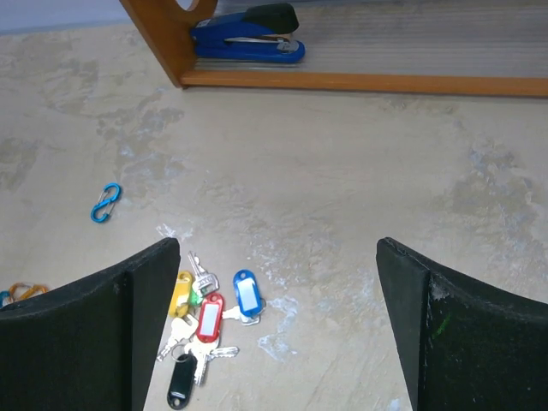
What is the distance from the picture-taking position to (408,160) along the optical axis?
363 mm

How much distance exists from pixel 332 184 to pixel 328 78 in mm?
131

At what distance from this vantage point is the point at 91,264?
381 mm

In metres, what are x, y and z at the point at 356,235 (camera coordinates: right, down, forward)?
(0.078, 0.026, 0.343)

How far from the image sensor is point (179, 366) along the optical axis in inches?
12.53

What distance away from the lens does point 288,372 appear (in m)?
0.305

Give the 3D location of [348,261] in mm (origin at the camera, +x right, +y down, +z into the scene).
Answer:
(68, 51, 334)

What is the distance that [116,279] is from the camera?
9.6 centimetres

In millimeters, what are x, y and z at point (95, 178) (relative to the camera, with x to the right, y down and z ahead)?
(-235, -40, 426)

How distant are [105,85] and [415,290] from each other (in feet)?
1.727

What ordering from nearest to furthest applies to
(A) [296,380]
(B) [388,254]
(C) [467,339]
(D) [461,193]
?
(C) [467,339]
(B) [388,254]
(A) [296,380]
(D) [461,193]

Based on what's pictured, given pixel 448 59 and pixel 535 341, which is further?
pixel 448 59

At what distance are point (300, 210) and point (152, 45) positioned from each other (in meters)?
0.254

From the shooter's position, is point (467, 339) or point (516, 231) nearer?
point (467, 339)

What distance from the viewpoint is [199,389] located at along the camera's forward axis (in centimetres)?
31.3

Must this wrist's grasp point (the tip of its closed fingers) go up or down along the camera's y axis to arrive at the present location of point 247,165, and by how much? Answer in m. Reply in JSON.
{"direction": "up", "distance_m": 0.068}

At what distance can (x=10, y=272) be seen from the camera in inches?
15.53

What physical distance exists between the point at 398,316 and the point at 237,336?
0.766 ft

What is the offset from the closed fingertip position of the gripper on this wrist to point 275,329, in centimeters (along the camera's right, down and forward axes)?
(-0.3, 9.8, 17.2)

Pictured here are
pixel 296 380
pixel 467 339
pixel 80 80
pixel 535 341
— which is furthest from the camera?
pixel 80 80

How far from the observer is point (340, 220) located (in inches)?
13.83

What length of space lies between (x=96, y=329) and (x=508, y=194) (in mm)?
372

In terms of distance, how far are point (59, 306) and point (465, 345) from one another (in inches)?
3.70

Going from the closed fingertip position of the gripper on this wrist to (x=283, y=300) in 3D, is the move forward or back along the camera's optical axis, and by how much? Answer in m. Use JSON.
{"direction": "forward", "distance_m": 0.181}

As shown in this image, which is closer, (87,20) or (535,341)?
(535,341)

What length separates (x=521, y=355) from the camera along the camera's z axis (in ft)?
0.200

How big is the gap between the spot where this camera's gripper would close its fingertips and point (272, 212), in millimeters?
218
